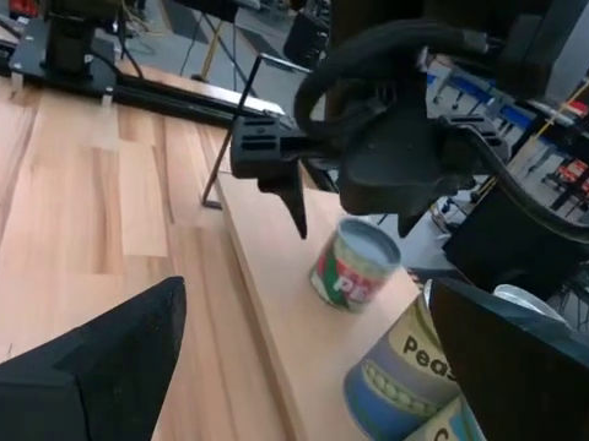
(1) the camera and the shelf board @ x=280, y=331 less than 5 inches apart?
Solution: no
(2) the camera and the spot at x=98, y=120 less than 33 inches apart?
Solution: yes
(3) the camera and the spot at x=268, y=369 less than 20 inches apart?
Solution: yes
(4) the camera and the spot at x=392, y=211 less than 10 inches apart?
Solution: yes
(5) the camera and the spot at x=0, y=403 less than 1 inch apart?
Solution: no
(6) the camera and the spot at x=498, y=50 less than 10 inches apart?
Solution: yes
